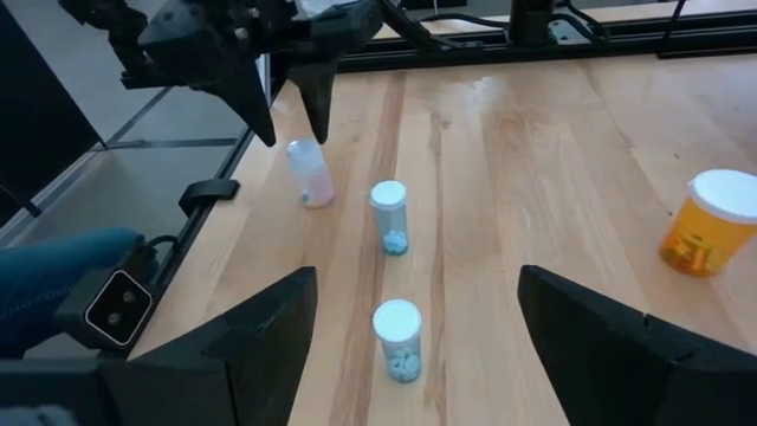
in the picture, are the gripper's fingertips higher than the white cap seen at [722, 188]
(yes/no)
No
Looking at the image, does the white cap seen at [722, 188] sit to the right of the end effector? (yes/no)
Yes
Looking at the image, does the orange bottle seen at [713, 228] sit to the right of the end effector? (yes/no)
Yes
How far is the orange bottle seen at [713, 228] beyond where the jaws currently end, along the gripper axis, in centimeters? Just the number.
13.0
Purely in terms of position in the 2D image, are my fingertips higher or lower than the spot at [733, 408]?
Higher
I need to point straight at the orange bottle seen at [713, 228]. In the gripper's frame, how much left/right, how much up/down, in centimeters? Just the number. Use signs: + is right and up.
20.4, -3.8
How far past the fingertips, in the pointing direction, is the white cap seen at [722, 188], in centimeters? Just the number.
13.8
